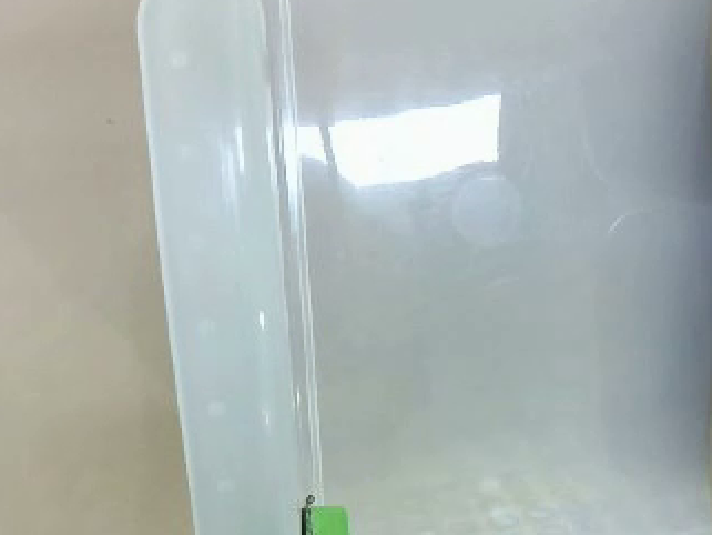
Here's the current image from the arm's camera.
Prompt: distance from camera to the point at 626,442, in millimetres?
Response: Approx. 197 millimetres.

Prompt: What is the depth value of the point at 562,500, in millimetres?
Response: Approx. 199 millimetres.

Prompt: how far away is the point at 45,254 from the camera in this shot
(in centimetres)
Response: Approx. 19 centimetres.

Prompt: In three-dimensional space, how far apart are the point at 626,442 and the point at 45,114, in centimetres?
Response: Approx. 17 centimetres.

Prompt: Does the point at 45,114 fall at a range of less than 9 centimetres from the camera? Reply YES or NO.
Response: NO.

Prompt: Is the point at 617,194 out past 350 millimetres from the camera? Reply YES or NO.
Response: NO.

